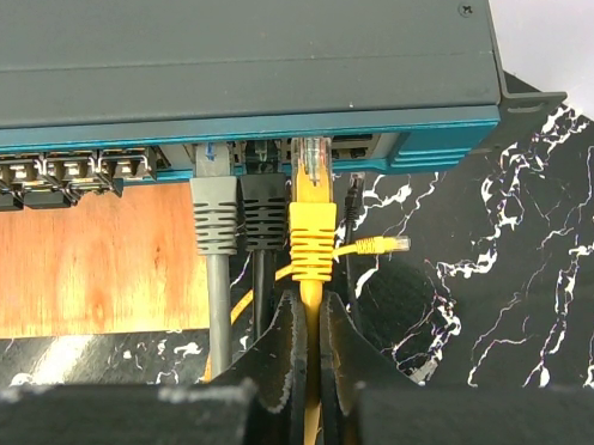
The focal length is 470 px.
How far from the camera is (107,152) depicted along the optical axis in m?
0.134

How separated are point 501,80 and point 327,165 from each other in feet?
0.180

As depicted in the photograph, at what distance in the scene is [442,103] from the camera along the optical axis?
0.130 m

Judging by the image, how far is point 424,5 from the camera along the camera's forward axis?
0.137 meters

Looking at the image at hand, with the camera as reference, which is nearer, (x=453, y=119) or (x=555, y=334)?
(x=453, y=119)

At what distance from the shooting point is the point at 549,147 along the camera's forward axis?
1.610ft

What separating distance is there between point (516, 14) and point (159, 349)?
455 mm

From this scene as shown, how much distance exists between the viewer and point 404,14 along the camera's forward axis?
0.136 meters

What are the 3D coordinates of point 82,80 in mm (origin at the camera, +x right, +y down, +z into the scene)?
(-57, -38, 128)

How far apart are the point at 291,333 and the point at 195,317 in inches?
12.79

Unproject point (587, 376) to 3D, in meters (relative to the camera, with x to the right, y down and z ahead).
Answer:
(0.284, 0.151, 0.437)

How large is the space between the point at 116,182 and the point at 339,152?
72 millimetres

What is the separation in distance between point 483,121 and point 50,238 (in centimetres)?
40.1

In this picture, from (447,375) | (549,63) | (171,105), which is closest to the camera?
(171,105)

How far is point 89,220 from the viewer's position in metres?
0.429

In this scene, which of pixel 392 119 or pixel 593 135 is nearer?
pixel 392 119

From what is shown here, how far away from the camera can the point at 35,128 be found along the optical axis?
12.6 centimetres

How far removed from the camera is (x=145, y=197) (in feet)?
1.435

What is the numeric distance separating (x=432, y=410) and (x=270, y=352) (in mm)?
63

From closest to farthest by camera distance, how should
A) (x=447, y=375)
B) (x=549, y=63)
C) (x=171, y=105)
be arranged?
(x=171, y=105) < (x=447, y=375) < (x=549, y=63)

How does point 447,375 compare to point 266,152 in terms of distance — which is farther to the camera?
point 447,375

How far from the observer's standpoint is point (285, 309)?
125mm

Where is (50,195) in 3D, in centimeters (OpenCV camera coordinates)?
(-7.5, -0.8, 14.5)
